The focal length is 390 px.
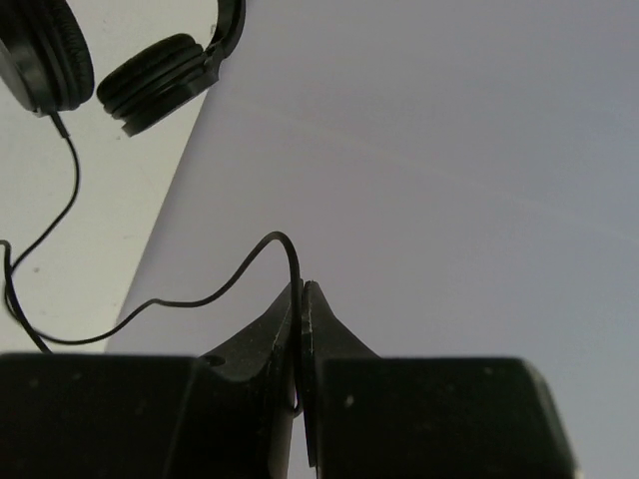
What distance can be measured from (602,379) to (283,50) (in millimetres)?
788

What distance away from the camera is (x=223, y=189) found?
72.1 cm

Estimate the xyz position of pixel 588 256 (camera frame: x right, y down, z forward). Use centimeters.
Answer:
(44.3, 1.9, 63.7)

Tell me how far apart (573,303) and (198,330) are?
0.64 m

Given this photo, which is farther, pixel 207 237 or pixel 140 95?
pixel 207 237

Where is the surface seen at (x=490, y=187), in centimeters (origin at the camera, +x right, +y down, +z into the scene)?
(29.2, -10.0, 66.5)

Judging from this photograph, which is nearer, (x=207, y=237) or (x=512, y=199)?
(x=512, y=199)

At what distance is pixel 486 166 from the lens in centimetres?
66.8

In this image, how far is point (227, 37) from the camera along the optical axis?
258 millimetres

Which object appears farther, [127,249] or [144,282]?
[144,282]

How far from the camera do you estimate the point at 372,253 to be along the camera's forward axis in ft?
2.23

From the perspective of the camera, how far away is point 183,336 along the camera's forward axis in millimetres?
708

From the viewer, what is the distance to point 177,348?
708 mm

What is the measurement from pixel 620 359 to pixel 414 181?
437 millimetres

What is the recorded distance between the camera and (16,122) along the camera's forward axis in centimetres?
40.6

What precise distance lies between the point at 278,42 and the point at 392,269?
47.2cm

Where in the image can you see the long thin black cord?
[281, 235]

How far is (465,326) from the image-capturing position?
0.65 metres
